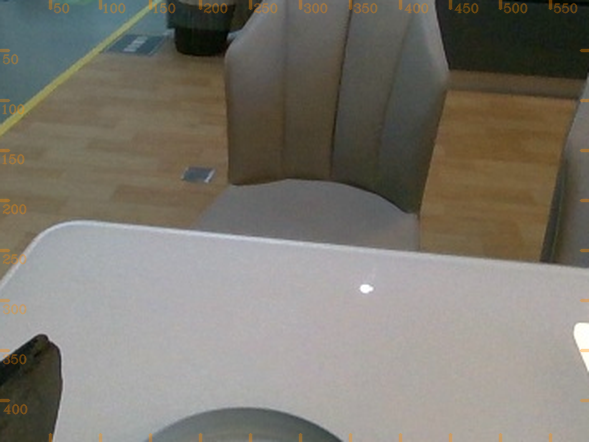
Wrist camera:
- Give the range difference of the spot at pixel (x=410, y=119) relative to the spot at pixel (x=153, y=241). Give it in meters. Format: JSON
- {"value_m": 0.470}
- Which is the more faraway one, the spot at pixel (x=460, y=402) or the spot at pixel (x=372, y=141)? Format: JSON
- {"value": "spot at pixel (x=372, y=141)"}
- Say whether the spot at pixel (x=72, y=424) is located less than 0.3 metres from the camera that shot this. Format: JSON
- {"value": false}
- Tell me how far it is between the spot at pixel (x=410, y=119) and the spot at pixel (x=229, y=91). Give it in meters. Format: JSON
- {"value_m": 0.350}
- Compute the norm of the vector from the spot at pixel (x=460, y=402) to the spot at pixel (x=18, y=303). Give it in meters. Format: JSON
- {"value_m": 0.446}
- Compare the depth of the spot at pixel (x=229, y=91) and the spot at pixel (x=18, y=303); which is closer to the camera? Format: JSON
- {"value": "spot at pixel (x=18, y=303)"}
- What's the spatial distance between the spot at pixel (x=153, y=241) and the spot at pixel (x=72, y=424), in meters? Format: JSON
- {"value_m": 0.300}
